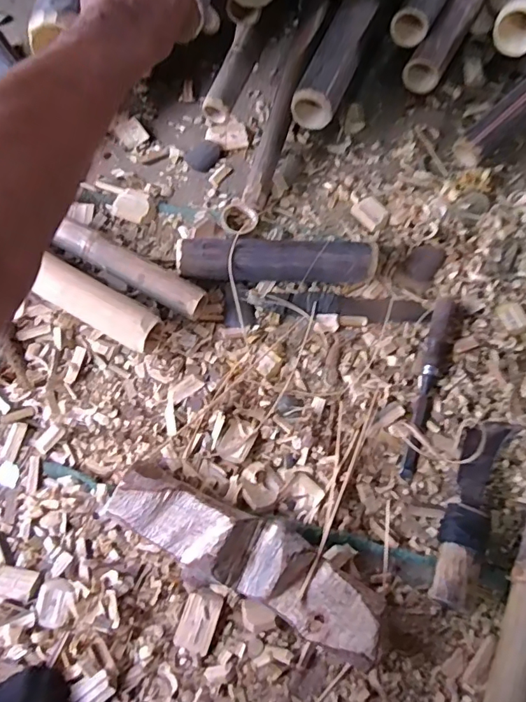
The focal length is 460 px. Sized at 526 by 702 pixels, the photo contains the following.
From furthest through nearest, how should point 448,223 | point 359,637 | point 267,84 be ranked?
point 267,84 → point 448,223 → point 359,637

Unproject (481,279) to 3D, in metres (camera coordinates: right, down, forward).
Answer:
(0.313, -0.102, 0.663)

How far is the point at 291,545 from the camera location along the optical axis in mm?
501

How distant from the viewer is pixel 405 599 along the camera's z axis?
540 mm

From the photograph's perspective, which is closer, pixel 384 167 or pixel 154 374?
pixel 154 374

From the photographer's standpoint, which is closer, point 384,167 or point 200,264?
point 200,264

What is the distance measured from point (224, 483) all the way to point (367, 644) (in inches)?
8.83

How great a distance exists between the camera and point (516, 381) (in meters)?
0.62

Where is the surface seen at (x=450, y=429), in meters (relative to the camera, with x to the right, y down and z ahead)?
(0.242, 0.101, 0.598)

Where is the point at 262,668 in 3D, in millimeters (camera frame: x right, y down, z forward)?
(-1, 351, 512)

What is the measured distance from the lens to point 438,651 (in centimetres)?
52.6

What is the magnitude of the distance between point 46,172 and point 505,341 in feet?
1.96

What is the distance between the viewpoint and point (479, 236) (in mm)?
692

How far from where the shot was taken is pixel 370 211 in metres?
0.70

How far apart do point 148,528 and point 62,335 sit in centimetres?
27.8

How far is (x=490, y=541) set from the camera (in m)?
0.57

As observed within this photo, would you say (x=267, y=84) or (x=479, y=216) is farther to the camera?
(x=267, y=84)

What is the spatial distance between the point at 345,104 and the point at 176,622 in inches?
31.15

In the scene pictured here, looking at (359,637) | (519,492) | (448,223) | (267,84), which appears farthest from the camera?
(267,84)

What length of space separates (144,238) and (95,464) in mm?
326

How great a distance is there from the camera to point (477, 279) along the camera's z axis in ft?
2.17

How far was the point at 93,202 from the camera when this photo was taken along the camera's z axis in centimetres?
70.0

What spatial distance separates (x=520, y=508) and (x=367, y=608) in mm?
241
